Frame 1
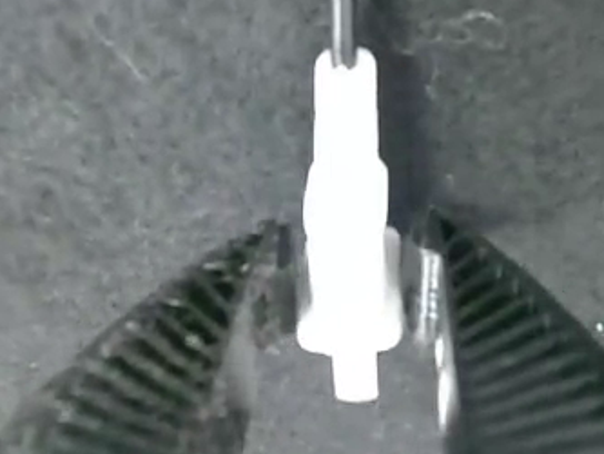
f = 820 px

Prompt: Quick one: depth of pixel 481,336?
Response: 10.1 cm.

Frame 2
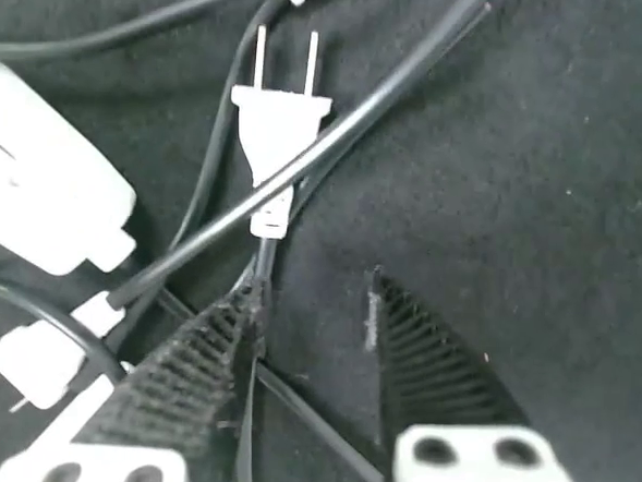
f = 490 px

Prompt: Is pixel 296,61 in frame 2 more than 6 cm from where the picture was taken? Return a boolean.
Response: True

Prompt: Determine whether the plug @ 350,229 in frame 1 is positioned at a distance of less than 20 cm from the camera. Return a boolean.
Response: True

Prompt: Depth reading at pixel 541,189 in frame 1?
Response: Close to 11.8 cm.

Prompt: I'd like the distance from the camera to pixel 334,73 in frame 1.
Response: Depth: 10.1 cm.

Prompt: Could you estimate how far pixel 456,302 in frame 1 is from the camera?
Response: About 10.6 cm.

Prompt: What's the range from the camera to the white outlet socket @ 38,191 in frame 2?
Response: 11.6 cm from the camera.

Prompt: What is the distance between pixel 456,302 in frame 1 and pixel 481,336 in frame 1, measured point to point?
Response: Close to 0.7 cm.

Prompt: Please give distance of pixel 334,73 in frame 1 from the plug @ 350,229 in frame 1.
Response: Just about 2.0 cm.

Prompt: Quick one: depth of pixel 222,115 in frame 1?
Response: Close to 11.5 cm.

